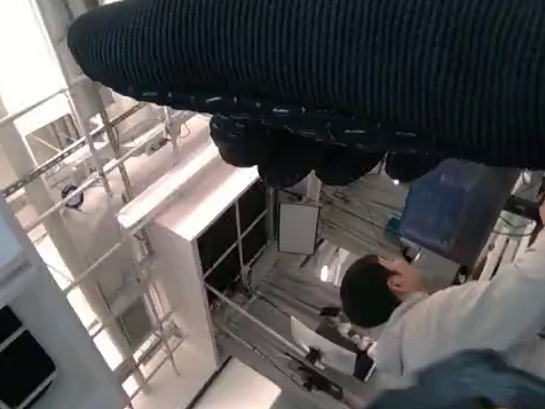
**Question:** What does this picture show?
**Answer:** A tilted view of a cluttered indoor space with metal rails, white structures and a dark-haired person in a light top, with dark ribbed material across the top.

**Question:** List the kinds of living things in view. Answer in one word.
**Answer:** Person

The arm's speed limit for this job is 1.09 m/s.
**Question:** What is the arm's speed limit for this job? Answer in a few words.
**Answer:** 1.09 m/s

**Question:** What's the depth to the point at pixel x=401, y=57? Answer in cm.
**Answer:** 7.5

